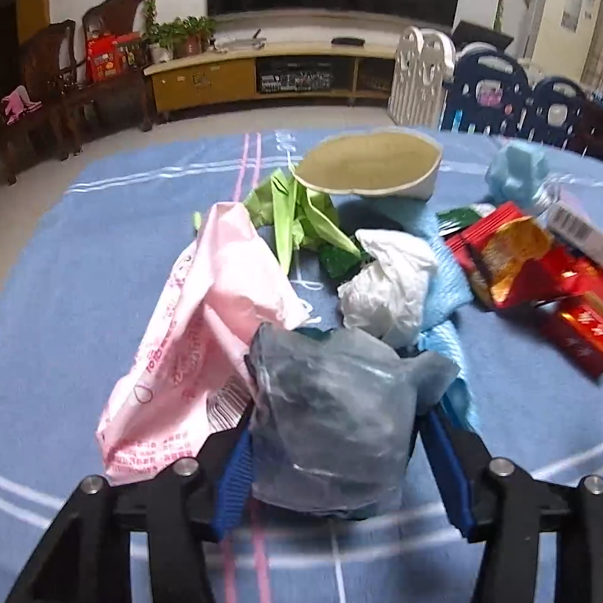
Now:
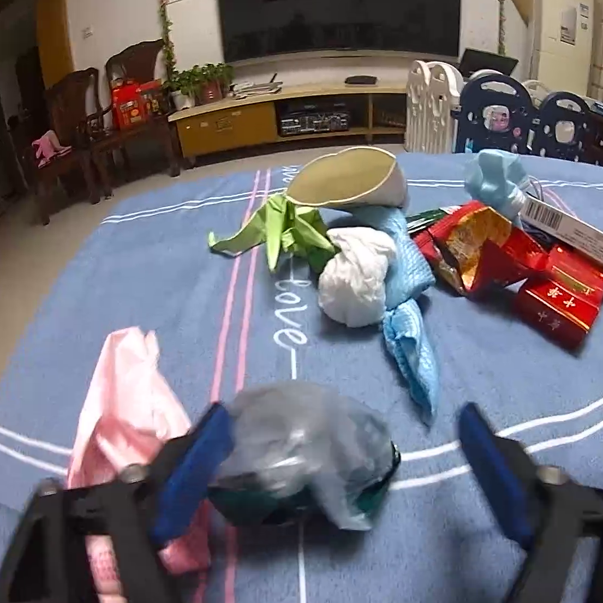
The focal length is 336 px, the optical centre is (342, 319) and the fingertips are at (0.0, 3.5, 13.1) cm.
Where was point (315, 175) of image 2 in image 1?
[332, 156]
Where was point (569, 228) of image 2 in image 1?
[597, 244]
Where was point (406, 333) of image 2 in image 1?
[447, 365]
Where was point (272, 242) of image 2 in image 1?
[280, 235]
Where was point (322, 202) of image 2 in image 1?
[342, 189]
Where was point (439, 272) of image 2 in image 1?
[472, 285]
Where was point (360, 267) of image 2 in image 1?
[402, 287]
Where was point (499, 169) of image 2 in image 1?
[527, 167]
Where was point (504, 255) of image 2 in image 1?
[542, 274]
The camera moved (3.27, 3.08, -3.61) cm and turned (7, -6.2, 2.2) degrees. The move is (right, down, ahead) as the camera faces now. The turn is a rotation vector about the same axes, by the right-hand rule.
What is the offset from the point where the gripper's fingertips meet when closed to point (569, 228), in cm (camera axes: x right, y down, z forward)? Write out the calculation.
Same point in image 1: (597, 244)
Lens distortion: too large to triangulate
Depth by eye: about 22.3 cm
Right of the camera: about 18.7 cm
Down from the camera: about -7.4 cm
From the fingertips = (right, down, depth) - fingertips = (18.7, -7.4, 22.3) - (0.0, 3.5, 13.1) = (18.7, -10.9, 9.2) cm
Is that point where the fingertips would close? no
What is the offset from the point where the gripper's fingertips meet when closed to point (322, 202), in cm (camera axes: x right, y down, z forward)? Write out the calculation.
Same point in image 1: (342, 189)
Lens distortion: small
Without the rotation = (342, 189) rotated by (-7, 6.2, -2.2) degrees = (374, 233)
Parallax in x = 374 - 322 = 52 px
Pixels from centre = 374 - 342 = 32 px
Depth = (focal length * move right - pixels from centre * move ahead) / parallax = (336 * 3.27 - 32 * (-3.61)) / 52 = (1098.72 - (-115.52)) / 52 = 1214.24 / 52 = 23.4 cm
Right of the camera: about -1.5 cm
Down from the camera: about -8.5 cm
From the fingertips = (right, down, depth) - fingertips = (-1.5, -8.5, 23.4) - (0.0, 3.5, 13.1) = (-1.5, -12.0, 10.3) cm
Is that point where the fingertips would close? no
